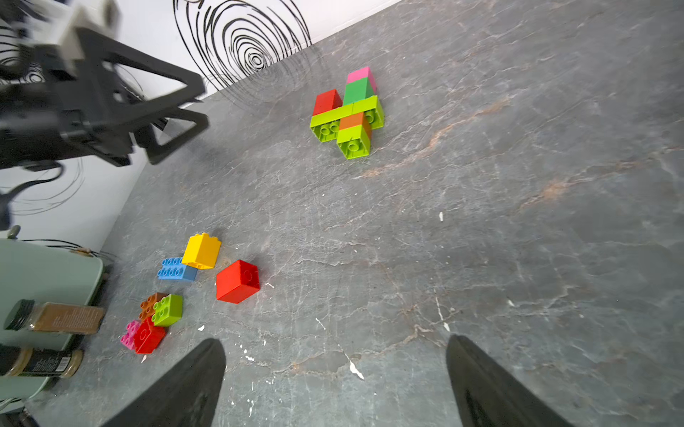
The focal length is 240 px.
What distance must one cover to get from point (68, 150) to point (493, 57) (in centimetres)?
42.3

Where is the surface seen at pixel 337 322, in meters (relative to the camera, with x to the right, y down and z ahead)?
(0.003, 0.100, 0.233)

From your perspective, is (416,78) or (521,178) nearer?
(521,178)

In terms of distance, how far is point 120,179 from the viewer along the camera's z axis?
676 mm

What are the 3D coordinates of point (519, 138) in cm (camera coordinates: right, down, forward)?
(17.1, -6.4, 22.2)

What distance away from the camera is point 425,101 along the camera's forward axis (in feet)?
0.96

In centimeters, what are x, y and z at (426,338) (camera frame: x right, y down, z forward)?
(7.4, 9.5, 19.3)

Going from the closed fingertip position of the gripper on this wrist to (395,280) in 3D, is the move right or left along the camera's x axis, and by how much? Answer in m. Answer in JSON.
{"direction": "right", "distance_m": 0.056}

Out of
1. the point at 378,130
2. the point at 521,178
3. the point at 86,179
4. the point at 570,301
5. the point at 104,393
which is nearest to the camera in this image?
the point at 570,301

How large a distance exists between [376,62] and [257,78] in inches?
12.47

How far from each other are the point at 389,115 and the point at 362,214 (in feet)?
0.44

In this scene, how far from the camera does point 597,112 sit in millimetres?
200

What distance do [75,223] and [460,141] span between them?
0.86m

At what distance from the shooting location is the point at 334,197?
0.984 ft

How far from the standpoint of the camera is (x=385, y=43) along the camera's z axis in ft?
1.24

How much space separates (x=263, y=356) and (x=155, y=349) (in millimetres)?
201

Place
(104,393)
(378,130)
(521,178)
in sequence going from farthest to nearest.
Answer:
1. (104,393)
2. (378,130)
3. (521,178)

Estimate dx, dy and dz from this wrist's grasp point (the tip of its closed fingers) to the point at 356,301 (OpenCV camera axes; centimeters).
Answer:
(2.0, 3.0, 13.7)

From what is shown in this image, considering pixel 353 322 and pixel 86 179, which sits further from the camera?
pixel 86 179

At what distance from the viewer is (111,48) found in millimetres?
176

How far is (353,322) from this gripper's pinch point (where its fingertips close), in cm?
13.9

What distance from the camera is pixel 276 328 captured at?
26.2cm

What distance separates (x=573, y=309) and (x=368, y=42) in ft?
1.38

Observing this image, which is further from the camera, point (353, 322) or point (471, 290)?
point (353, 322)

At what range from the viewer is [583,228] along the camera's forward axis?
0.572 feet

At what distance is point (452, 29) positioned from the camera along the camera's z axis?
0.32m

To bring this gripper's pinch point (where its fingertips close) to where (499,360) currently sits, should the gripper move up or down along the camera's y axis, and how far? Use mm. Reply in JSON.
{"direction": "down", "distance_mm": 46}
